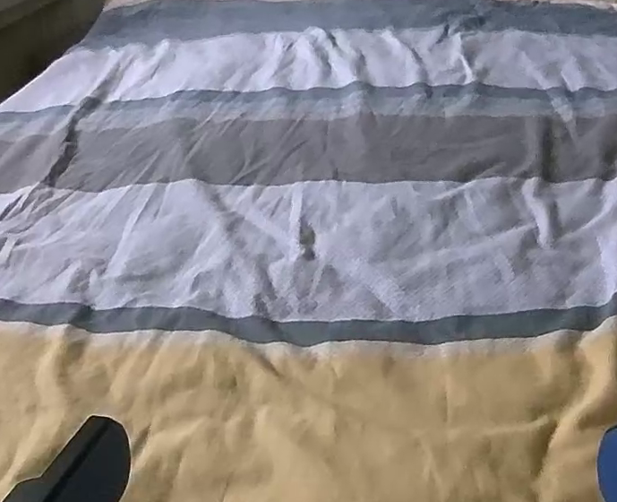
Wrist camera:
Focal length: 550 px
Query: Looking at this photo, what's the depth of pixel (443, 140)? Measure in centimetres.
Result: 57.5 centimetres
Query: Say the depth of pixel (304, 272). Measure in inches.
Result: 16.8 inches
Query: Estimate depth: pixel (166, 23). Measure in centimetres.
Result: 119.8 centimetres
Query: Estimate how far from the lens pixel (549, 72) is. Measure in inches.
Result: 29.7 inches
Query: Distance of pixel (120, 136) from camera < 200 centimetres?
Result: yes
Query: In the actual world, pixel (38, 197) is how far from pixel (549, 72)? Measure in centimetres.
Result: 72.2 centimetres
